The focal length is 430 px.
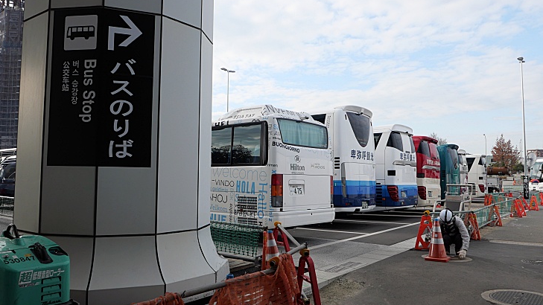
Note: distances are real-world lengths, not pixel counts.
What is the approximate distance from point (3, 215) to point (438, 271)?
1668 cm

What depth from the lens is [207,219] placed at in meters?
6.29

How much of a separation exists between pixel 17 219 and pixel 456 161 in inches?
1086

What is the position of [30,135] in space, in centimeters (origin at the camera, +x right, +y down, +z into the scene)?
(-305, -22, 525)

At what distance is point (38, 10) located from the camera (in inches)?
210

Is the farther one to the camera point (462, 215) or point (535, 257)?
point (462, 215)

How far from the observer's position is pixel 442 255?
9.17m

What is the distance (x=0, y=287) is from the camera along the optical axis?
9.84ft

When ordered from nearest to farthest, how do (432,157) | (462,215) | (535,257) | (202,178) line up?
(202,178) < (535,257) < (462,215) < (432,157)

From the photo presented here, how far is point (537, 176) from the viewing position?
139 feet

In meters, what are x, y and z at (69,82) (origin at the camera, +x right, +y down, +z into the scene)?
(-2.45, -0.85, 5.06)

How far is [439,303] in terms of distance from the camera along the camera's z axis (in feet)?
20.3

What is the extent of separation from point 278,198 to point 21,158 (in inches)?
228

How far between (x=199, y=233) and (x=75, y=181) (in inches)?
71.3

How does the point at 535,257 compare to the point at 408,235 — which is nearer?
the point at 535,257

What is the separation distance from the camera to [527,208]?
82.7ft

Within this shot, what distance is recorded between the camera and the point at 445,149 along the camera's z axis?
2704cm

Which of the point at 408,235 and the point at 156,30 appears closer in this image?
the point at 156,30

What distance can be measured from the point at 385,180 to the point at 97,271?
14610 millimetres

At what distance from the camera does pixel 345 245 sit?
1097 cm

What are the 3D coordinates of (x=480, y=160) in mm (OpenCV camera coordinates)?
(17453, 645, 36884)

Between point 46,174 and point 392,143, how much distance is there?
50.4 feet

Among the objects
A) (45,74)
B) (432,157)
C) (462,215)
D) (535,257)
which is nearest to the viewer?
(45,74)
